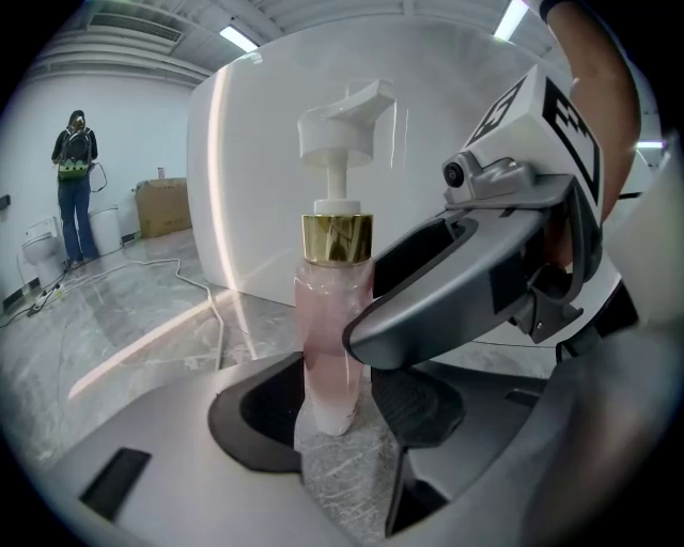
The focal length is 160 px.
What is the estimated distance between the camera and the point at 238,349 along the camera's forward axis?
21.7 centimetres

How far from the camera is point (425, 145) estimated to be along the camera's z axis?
0.512 feet

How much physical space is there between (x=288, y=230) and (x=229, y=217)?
0.486 ft

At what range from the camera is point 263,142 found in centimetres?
20.7

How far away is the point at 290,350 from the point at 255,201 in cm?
26.3

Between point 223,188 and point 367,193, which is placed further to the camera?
point 223,188

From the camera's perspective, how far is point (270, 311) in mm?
313

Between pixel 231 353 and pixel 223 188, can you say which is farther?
pixel 223 188

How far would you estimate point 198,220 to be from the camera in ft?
1.047

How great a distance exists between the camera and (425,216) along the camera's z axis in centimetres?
19.5

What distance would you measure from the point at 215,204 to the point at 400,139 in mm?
365

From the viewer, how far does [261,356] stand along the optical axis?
0.701ft

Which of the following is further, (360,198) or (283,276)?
(283,276)

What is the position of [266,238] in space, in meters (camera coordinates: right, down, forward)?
(-0.136, -0.065, 0.284)

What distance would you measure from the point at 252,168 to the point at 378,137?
0.693 feet

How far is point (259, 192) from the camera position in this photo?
24.8 centimetres

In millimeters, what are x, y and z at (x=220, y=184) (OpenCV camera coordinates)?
(-240, -181, 258)
